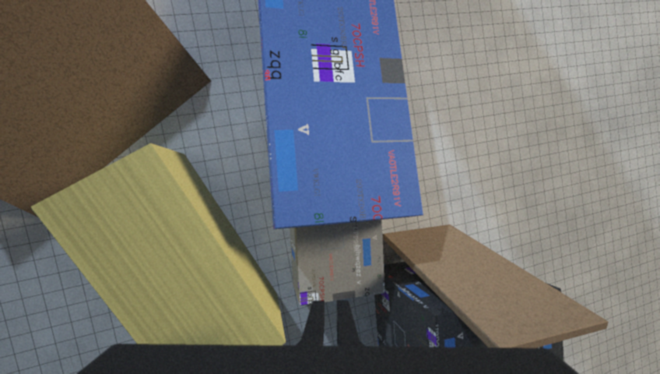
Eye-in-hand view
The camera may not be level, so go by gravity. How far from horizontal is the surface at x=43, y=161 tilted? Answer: roughly 34°
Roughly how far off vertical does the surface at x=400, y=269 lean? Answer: roughly 0°
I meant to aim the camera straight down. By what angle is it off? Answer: roughly 14°
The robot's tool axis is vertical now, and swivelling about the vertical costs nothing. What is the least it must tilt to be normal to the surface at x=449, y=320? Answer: roughly 0°
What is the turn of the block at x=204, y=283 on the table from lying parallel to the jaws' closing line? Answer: roughly 58°
